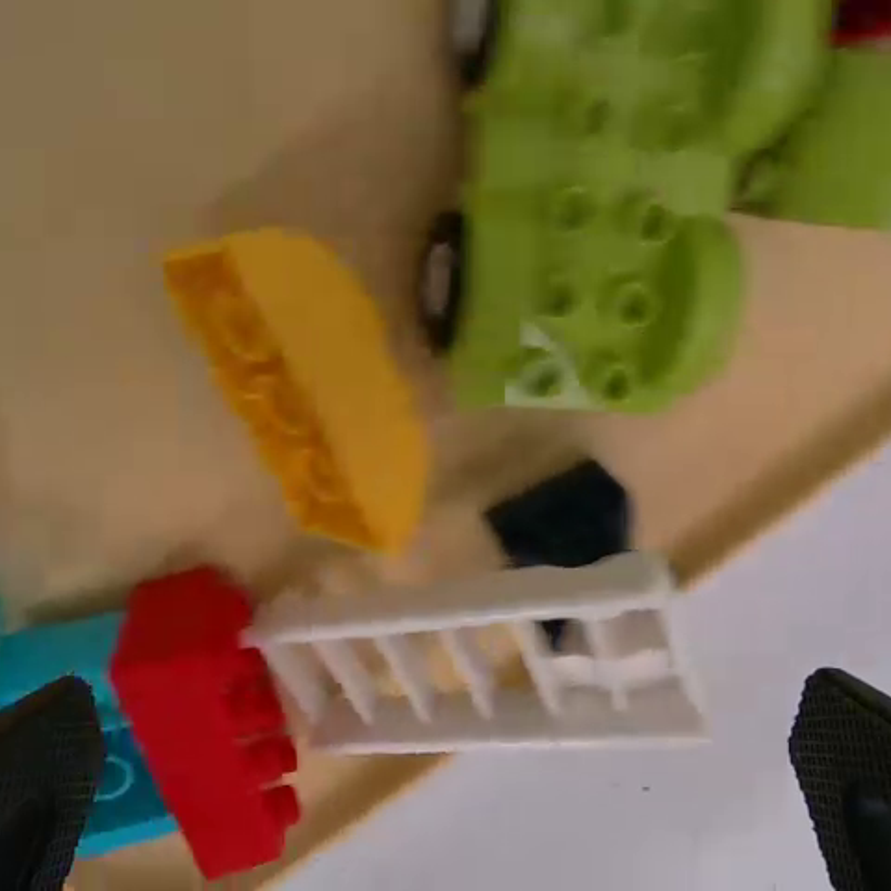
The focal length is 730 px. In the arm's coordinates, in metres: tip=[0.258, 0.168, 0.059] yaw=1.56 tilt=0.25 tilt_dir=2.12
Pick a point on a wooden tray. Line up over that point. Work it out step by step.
Wooden tray: pixel (78, 140)
Where the gripper would land: (390, 533)
Offset right in the image: about -0.055 m
Offset up in the image: about 0.075 m
Image right, in the arm's axes = (cos(yaw), sin(yaw)) = (cos(1.56), sin(1.56)) = (0.011, 1.000)
Image up, in the arm's axes = (-sin(yaw), cos(yaw)) = (-1.000, 0.011)
Move = offset right * image right + offset up * image up = -0.055 * (0.011, 1.000) + 0.075 * (-1.000, 0.011) = (-0.076, -0.054) m
Goal = tip + move = (0.258, 0.168) + (-0.076, -0.054) = (0.182, 0.114) m
Distance to move = sqrt((-0.076)^2 + (-0.054)^2) = 0.093 m
Lined up already (within 0.02 m)? 0.093 >= 0.02, so no
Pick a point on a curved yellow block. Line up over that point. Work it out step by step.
Curved yellow block: pixel (288, 329)
Where the gripper would land: (390, 533)
Offset right in the image: about -0.017 m
Offset up in the image: about 0.041 m
Image right, in the arm's axes = (cos(yaw), sin(yaw)) = (cos(1.56), sin(1.56)) = (0.011, 1.000)
Image up, in the arm's axes = (-sin(yaw), cos(yaw)) = (-1.000, 0.011)
Move = offset right * image right + offset up * image up = -0.017 * (0.011, 1.000) + 0.041 * (-1.000, 0.011) = (-0.041, -0.017) m
Goal = tip + move = (0.258, 0.168) + (-0.041, -0.017) = (0.217, 0.151) m
Distance to move = sqrt((-0.041)^2 + (-0.017)^2) = 0.044 m
Lined up already (within 0.02 m)? 0.044 >= 0.02, so no
